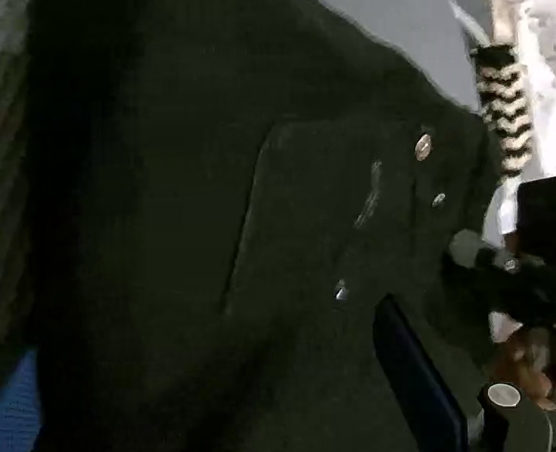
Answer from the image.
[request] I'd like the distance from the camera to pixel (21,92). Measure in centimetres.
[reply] 11.4 cm
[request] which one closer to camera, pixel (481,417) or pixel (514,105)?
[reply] pixel (481,417)
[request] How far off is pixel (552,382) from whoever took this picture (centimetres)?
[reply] 27.3 cm
